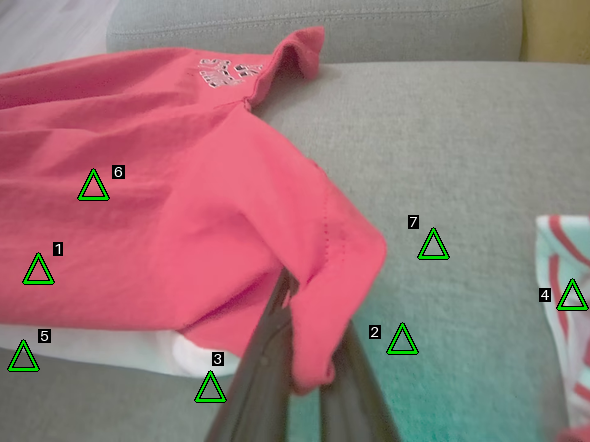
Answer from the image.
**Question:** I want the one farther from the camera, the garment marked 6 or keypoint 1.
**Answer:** the garment marked 6

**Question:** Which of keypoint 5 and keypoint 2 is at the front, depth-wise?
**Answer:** keypoint 2

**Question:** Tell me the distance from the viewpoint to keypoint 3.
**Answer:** roughly 11.8 centimetres

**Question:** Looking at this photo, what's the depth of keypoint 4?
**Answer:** roughly 10.2 centimetres

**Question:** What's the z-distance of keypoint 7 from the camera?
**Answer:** roughly 13.5 centimetres

